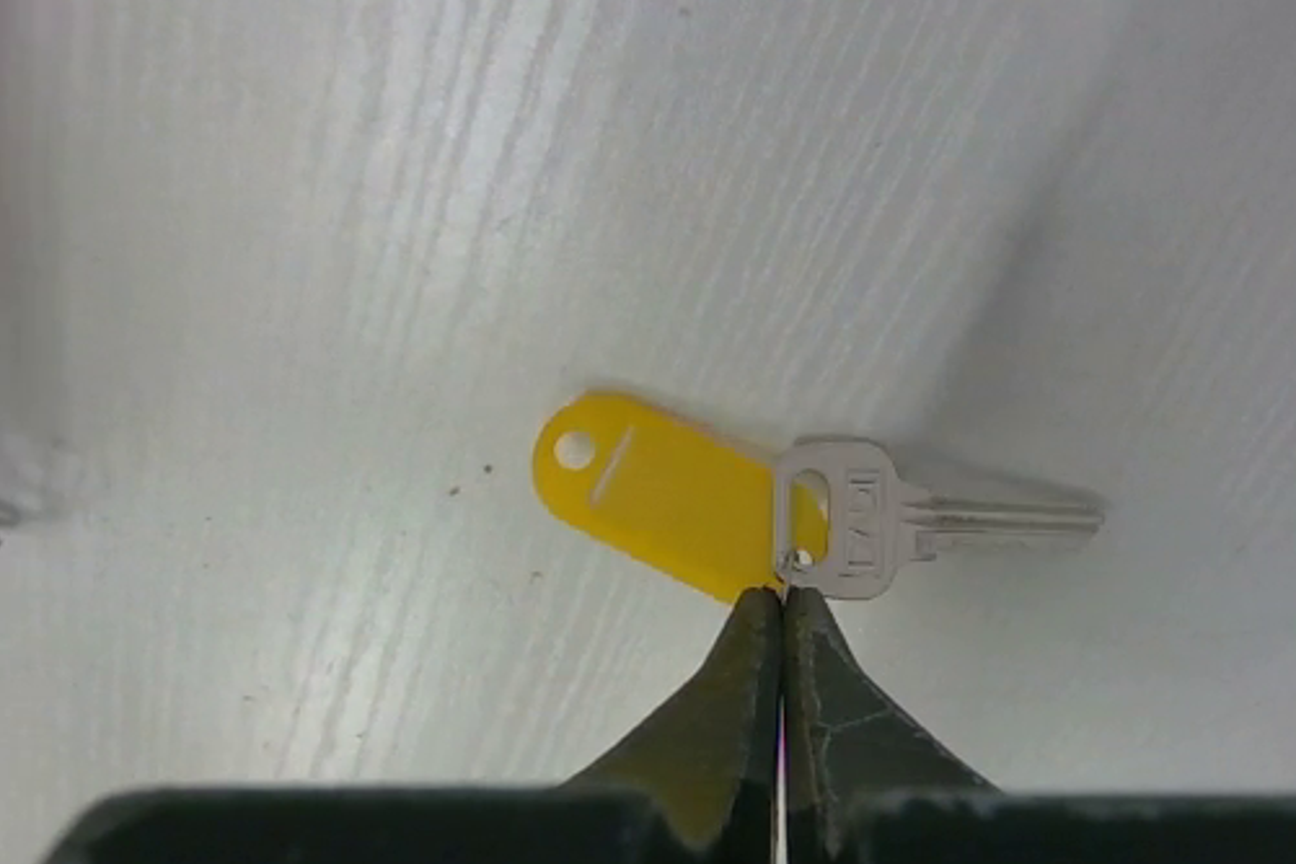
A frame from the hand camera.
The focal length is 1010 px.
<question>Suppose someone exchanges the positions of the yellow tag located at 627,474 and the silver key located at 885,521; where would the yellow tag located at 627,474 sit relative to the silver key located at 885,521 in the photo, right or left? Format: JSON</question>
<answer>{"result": "right"}</answer>
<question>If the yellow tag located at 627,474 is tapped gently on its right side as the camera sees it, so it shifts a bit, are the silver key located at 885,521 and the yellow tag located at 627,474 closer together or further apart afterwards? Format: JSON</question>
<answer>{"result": "further apart"}</answer>
